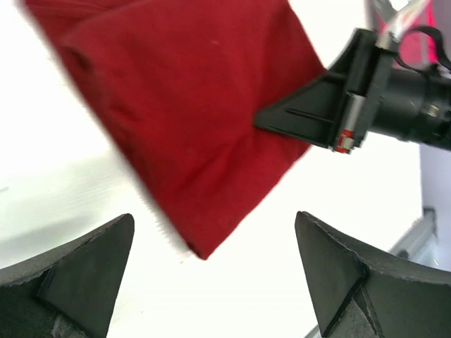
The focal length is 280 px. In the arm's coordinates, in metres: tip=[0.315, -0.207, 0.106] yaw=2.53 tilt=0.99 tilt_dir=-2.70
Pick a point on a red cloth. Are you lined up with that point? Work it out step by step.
Red cloth: at (176, 75)
Going straight down, the gripper lands at: (153, 199)
Offset right in the picture ≈ 0.014 m
Offset up in the picture ≈ 0.097 m
Picture right, in the arm's axes = (cos(yaw), sin(yaw)) = (cos(2.53), sin(2.53)) = (-0.819, 0.574)
Picture up, in the arm's axes = (-sin(yaw), cos(yaw)) = (-0.574, -0.819)
Move = offset right × picture right + offset up × picture up = 0.014 × (-0.819, 0.574) + 0.097 × (-0.574, -0.819) = (-0.067, -0.071) m
New position = tip + move = (0.315, -0.207) + (-0.067, -0.071) = (0.248, -0.278) m
Distance to move = √((-0.067)² + (-0.071)²) = 0.098 m
Lined up (within 0.02 m)? 0.098 ≥ 0.02, so no
